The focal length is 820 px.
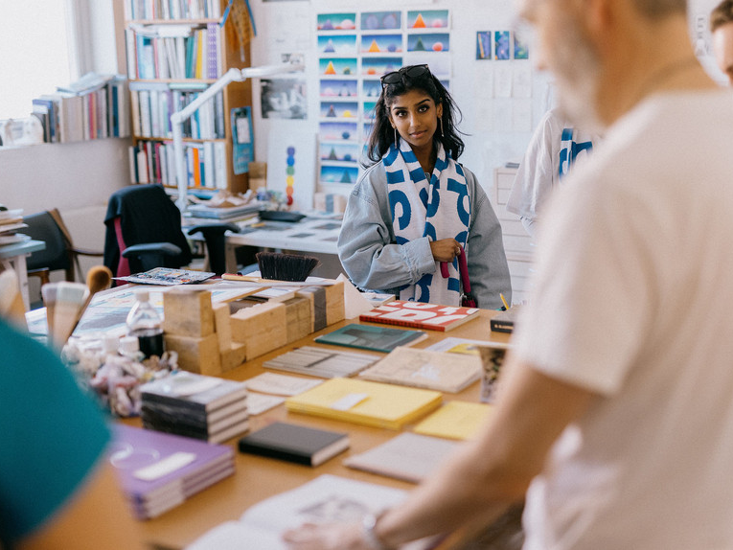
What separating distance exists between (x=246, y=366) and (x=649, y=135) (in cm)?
143

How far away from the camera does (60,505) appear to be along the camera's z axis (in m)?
0.62

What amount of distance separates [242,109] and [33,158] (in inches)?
53.9

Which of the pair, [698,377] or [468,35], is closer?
[698,377]

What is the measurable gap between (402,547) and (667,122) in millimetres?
732

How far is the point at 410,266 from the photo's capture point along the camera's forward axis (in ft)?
9.72

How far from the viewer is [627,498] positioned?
93 cm

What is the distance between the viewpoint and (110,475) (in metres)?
0.68

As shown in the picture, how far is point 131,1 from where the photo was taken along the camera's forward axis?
5602 mm

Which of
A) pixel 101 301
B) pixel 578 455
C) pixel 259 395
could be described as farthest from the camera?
pixel 101 301

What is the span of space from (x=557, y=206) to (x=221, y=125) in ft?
16.1

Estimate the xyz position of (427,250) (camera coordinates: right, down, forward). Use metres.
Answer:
(0.22, -0.09, 2.98)

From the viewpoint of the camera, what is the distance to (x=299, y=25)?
536cm

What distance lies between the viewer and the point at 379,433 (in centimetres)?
168

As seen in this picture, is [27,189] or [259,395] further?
[27,189]

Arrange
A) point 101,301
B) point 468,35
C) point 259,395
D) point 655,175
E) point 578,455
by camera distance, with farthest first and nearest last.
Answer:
point 468,35 > point 101,301 > point 259,395 > point 578,455 > point 655,175

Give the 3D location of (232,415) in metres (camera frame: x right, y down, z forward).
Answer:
(-0.27, 0.28, 1.64)

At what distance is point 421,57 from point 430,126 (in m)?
2.02

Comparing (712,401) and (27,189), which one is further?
(27,189)

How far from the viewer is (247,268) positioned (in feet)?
16.8

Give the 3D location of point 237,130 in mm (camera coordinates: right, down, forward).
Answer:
(-872, -973, 5548)

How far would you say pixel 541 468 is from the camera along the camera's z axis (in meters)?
0.93

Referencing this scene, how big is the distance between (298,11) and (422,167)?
2.58m
